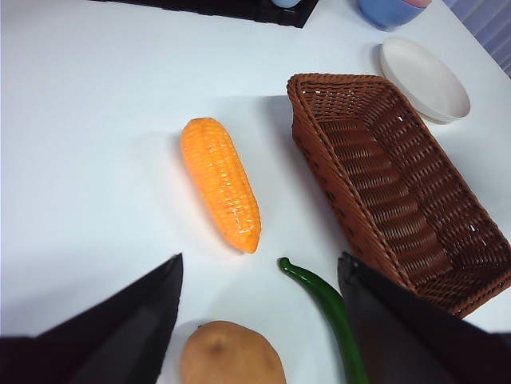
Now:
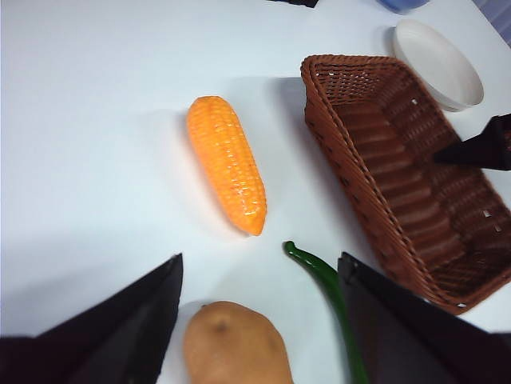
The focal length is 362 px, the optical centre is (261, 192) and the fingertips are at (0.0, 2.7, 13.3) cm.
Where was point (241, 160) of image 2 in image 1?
[235, 179]
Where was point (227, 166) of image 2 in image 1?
[221, 185]
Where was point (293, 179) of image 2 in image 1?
[282, 195]
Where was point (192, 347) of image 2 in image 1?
[189, 368]
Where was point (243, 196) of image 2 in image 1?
[237, 214]
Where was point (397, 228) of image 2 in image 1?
[381, 241]
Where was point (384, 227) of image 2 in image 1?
[369, 240]
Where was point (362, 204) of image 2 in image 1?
[347, 218]
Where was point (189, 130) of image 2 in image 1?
[183, 151]
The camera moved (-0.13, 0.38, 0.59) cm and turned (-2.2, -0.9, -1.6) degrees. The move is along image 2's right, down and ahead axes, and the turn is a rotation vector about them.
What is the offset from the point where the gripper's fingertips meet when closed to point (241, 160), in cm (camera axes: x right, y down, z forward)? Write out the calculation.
Match in image 1: (235, 179)
Lens distortion: small
Without the rotation = (235, 179) rotated by (2.2, 0.9, 1.6) degrees = (241, 164)
Parallax in y = 164 − 160 = 4 px, too small to triangulate
Depth by eye ≈ 30.9 cm
Right of the camera = (x − centre x) × depth ÷ focal length = (241 − 261) × 30.9 ÷ 362 = -1.7 cm
Down from the camera = (y − centre y) × depth ÷ focal length = (160 − 192) × 30.9 ÷ 362 = -2.7 cm
Offset = (right, down, depth) − fingertips = (-1.7, -2.7, 30.9) − (0.0, 2.7, 13.3) = (-1.7, -5.4, 17.6) cm
Between the fingers? no
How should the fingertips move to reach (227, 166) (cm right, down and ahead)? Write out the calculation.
Match in image 1: (221, 185)
Lens distortion: small
Without the rotation = (221, 185) rotated by (2.2, 0.9, 1.6) degrees = (227, 170)
Parallax in y = 170 − 166 = 4 px, too small to triangulate
Depth by eye ≈ 30.4 cm
Right of the camera = (x − centre x) × depth ÷ focal length = (227 − 261) × 30.4 ÷ 362 = -2.9 cm
Down from the camera = (y − centre y) × depth ÷ focal length = (166 − 192) × 30.4 ÷ 362 = -2.2 cm
Offset = (right, down, depth) − fingertips = (-2.9, -2.2, 30.4) − (0.0, 2.7, 13.3) = (-2.9, -4.9, 17.1) cm
Between the fingers? no
